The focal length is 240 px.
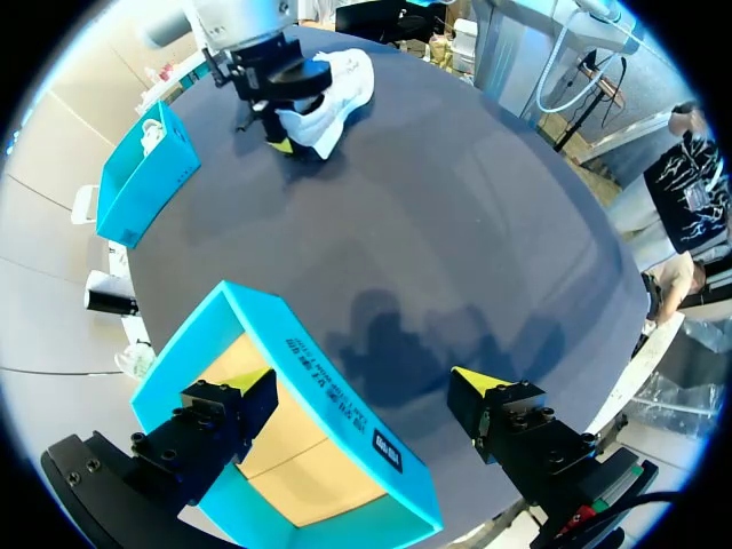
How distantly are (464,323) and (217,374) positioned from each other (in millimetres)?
409

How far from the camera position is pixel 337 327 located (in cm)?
34.1

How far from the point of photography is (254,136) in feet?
1.423

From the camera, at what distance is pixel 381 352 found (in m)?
0.329

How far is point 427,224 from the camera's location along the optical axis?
358mm

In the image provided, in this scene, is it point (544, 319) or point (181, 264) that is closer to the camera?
point (544, 319)

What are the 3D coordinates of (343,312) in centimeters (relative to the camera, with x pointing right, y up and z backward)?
(-2.9, -4.7, -34.4)

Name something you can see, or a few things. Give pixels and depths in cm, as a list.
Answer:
- shoe (332, 98): 30.9 cm

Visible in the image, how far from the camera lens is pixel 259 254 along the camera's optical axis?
375mm

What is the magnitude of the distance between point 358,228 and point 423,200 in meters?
0.115

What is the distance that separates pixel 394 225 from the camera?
0.362 m

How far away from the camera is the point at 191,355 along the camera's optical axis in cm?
26.5

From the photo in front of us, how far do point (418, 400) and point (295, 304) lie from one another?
23.0cm

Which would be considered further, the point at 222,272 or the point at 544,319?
the point at 222,272

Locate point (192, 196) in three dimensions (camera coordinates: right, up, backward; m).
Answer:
(-0.386, 0.189, -0.422)

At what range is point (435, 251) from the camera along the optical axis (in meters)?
0.349

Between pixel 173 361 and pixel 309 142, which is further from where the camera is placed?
pixel 309 142

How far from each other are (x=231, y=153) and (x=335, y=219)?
0.320 meters
